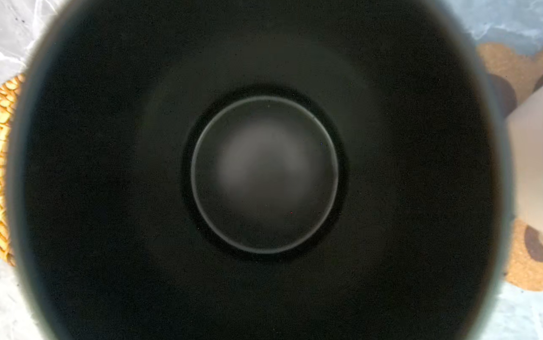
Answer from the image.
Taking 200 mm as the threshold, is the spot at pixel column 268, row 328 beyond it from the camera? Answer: No.
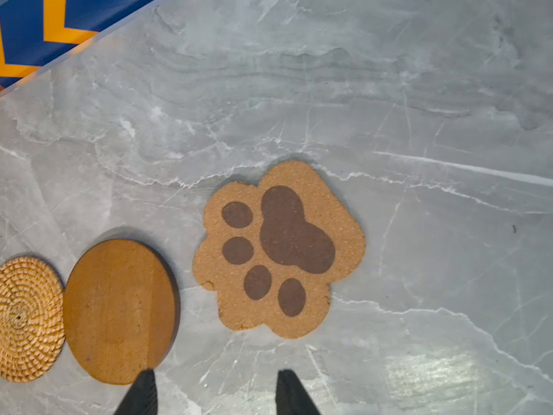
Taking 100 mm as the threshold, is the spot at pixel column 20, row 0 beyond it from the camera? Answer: Yes.
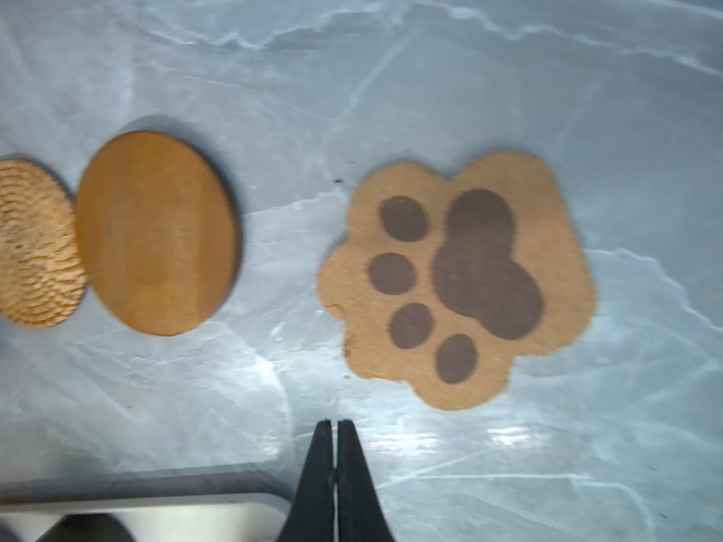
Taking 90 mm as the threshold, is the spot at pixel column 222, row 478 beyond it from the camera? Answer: Yes.
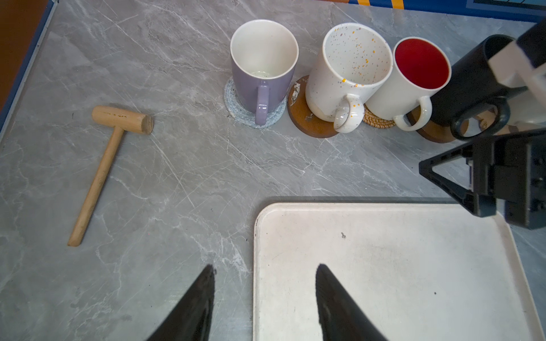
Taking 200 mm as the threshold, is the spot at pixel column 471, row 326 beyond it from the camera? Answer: Yes.
